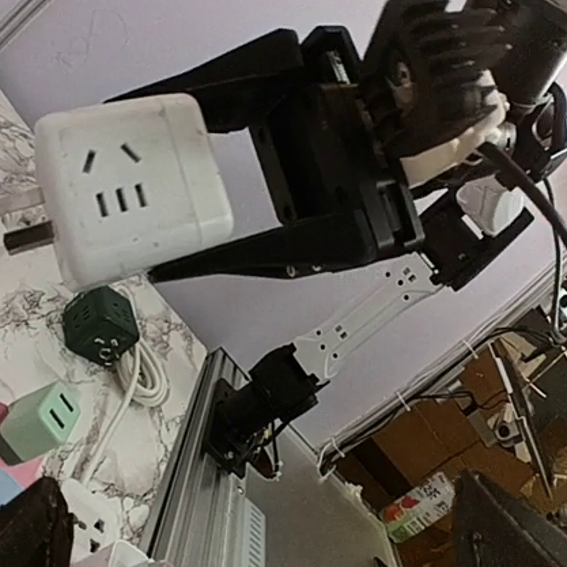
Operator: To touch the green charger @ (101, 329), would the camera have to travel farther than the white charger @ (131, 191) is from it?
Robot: Yes
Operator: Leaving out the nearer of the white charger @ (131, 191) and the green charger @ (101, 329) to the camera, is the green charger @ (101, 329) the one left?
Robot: Yes
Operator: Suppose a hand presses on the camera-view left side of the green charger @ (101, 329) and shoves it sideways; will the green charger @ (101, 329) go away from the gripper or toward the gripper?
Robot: Toward the gripper
